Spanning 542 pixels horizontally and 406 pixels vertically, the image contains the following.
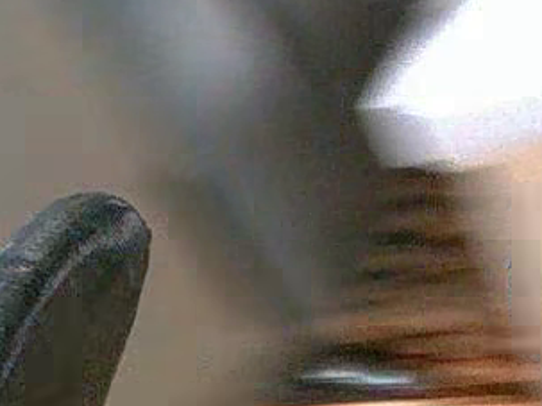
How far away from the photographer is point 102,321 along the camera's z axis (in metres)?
0.09

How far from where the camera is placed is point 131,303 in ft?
0.34

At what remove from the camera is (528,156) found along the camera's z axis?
0.31 metres

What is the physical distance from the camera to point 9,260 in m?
0.08

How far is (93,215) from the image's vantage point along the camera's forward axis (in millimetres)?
92

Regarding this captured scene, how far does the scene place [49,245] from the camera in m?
0.08

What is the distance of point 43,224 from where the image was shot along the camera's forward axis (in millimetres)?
87

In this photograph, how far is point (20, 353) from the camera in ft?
0.22
